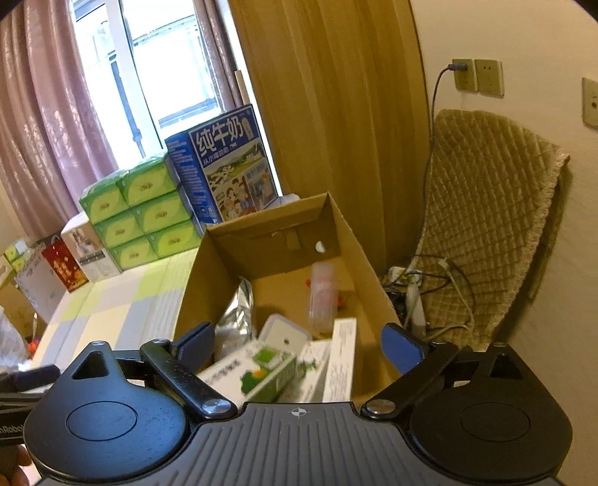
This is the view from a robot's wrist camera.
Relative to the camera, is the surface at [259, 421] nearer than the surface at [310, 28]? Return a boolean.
true

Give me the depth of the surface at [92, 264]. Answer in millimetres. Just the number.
633

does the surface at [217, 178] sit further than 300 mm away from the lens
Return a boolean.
true

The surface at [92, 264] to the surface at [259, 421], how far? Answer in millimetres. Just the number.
810

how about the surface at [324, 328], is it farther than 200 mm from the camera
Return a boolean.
true

